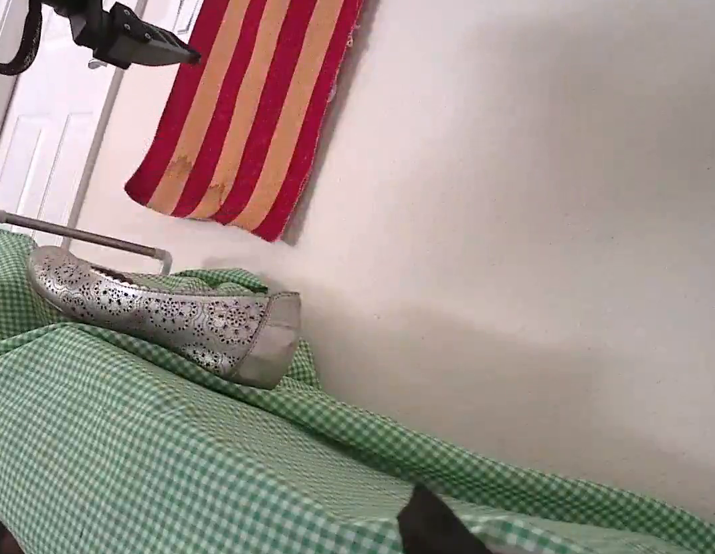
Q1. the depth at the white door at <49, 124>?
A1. Maybe 1.542 metres.

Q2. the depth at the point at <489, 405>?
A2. Maybe 0.600 metres.

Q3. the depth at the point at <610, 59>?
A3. Maybe 0.616 metres.

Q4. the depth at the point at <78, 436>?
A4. Maybe 0.357 metres.

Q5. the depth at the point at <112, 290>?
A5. Maybe 0.445 metres.

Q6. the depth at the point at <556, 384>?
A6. Maybe 0.570 metres.

